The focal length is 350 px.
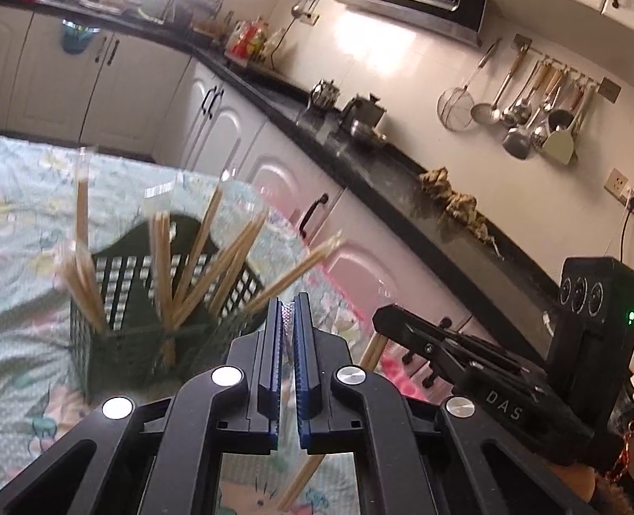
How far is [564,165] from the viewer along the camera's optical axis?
867 mm

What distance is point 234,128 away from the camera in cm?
110.4

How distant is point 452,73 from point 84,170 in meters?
1.24

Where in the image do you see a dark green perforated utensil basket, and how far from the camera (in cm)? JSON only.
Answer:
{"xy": [125, 342], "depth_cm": 23.1}

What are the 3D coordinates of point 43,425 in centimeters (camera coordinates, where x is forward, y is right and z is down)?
(20.3, -22.5, 15.2)

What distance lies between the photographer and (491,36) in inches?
38.88

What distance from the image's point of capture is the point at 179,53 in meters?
1.36

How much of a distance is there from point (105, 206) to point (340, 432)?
0.53 m

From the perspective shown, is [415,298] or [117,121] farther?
[117,121]

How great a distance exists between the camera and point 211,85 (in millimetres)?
1246

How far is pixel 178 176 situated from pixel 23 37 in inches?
47.99

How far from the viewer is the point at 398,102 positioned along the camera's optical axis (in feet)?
4.25

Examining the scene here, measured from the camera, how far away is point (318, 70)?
1.62 metres

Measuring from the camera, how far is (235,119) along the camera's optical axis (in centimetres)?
110.7

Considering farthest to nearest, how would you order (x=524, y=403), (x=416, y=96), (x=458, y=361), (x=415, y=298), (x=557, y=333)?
(x=416, y=96)
(x=415, y=298)
(x=557, y=333)
(x=458, y=361)
(x=524, y=403)

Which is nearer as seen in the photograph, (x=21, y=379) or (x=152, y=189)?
(x=21, y=379)

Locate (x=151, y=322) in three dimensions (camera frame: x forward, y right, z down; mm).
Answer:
(260, -133, 56)

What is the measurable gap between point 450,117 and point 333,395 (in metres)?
1.26

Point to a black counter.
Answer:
(396, 184)
